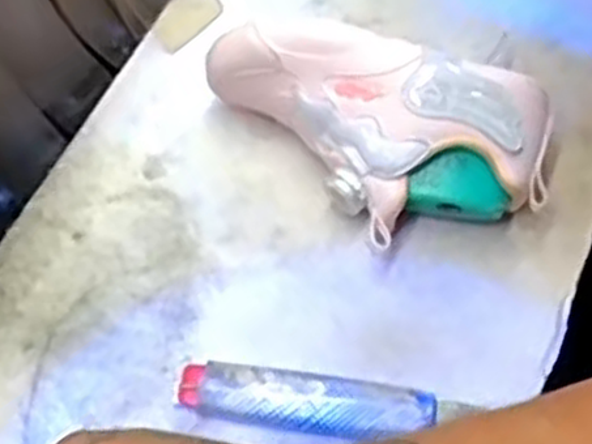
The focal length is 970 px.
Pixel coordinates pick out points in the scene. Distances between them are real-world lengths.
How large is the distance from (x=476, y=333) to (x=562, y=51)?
7.25 inches

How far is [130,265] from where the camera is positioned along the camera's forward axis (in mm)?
520

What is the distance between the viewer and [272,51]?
500 mm

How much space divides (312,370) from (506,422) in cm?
19.7

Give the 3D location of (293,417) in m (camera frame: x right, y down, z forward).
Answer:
(-0.001, 0.093, 0.465)

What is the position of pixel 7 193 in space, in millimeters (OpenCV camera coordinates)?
(-176, -17, 601)

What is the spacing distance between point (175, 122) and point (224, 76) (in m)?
0.059

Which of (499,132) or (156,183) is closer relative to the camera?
(499,132)

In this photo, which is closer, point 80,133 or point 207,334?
point 207,334

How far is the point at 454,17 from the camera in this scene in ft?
1.934

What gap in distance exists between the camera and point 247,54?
0.506 meters

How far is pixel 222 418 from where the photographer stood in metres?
0.471

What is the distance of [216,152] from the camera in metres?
0.552

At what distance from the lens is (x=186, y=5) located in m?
0.601

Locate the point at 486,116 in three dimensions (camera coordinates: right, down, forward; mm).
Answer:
(95, -53, 481)

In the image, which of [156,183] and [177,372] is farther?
[156,183]

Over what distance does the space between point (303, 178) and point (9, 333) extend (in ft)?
0.569

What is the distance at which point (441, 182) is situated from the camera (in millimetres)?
492

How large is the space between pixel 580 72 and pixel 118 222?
276 mm

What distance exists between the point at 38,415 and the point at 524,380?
0.240 metres

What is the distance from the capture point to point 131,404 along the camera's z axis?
48.2 centimetres
